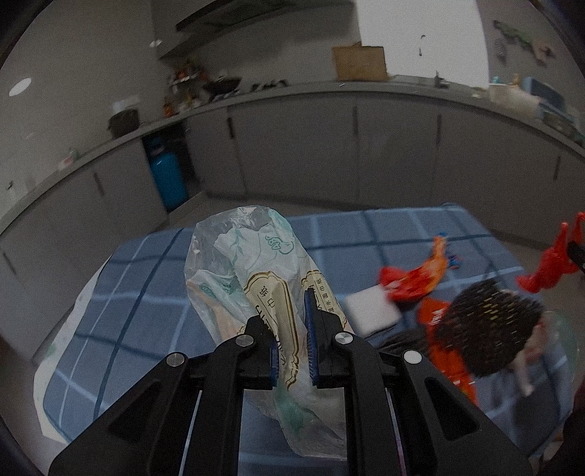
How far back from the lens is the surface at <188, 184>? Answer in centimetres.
Looks like 182.0 centimetres.

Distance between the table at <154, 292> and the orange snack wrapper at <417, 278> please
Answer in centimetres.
Best guess: 42.2 centimetres.

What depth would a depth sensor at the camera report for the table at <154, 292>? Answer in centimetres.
The table at <154, 292> sits about 34.4 centimetres away.

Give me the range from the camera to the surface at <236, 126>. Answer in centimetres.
132.2 centimetres from the camera.

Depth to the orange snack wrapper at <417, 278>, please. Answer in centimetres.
Maybe 26.3 centimetres.

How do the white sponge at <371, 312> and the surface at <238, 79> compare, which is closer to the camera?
Should be the white sponge at <371, 312>.

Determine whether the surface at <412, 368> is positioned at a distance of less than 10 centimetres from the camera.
Yes.

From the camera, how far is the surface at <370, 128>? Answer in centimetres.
The depth is 99.5 centimetres.

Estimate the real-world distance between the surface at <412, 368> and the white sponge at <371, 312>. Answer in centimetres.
They're about 20.1 centimetres apart.

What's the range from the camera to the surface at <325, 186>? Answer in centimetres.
Approximately 132.8 centimetres.

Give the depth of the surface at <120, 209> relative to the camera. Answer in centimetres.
Roughly 115.2 centimetres.

